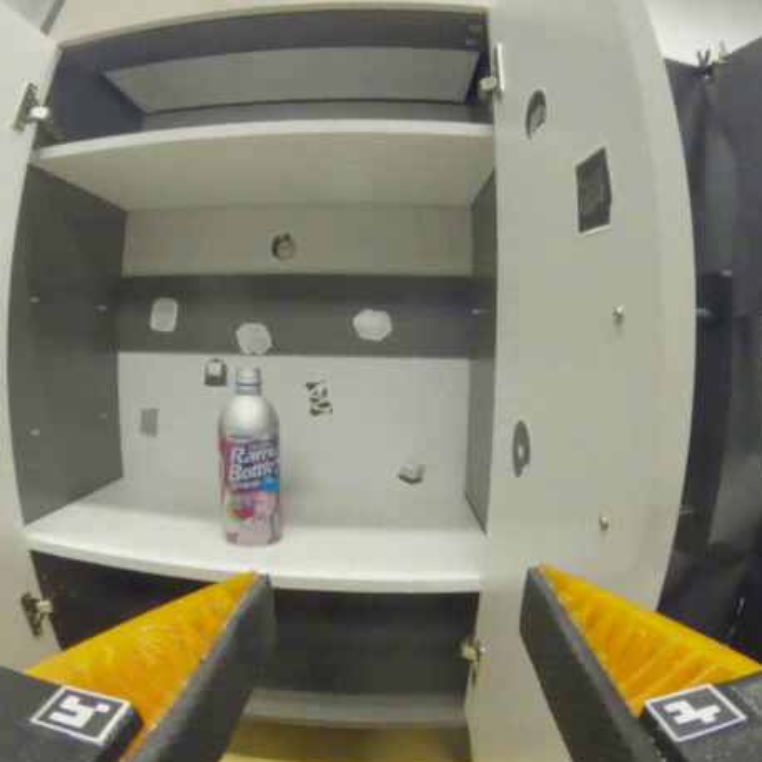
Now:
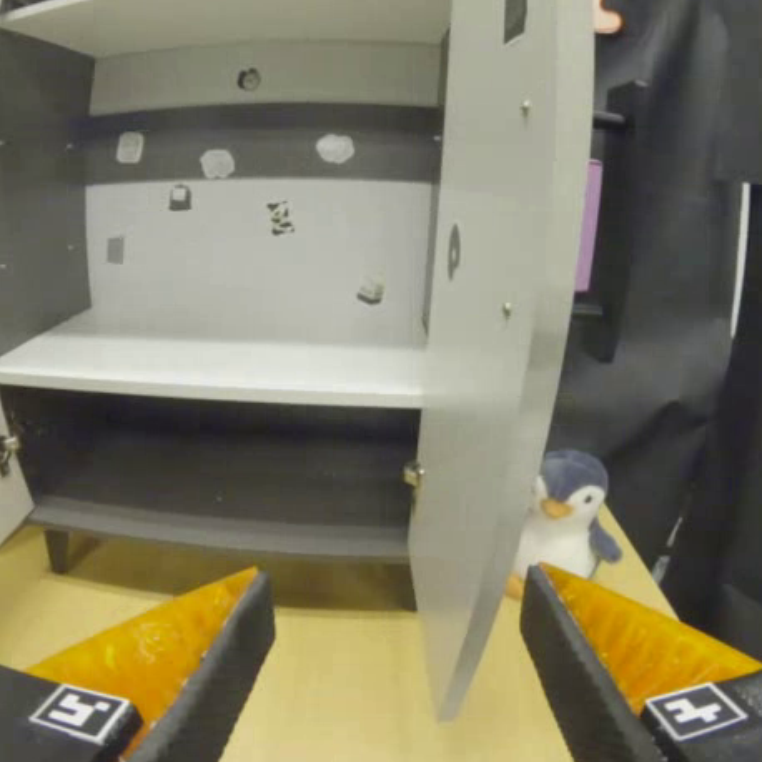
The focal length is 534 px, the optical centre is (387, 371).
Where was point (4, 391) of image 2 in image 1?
[37, 558]
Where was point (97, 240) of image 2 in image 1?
[130, 410]
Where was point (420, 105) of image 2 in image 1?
[456, 275]
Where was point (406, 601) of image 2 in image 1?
[463, 756]
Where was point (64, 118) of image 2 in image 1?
[96, 276]
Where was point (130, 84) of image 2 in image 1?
[164, 243]
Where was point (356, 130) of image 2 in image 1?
[393, 304]
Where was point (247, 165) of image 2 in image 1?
[283, 341]
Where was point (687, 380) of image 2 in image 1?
[726, 520]
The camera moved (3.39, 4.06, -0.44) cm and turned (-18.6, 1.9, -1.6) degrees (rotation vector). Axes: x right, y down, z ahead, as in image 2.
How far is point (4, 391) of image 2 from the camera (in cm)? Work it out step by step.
In image 1: (37, 558)
Lens distortion: too large to triangulate
Depth by eye: about 52.2 cm
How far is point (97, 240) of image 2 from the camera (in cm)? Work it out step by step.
In image 1: (130, 410)
Lens distortion: too large to triangulate
Depth by eye: about 70.1 cm
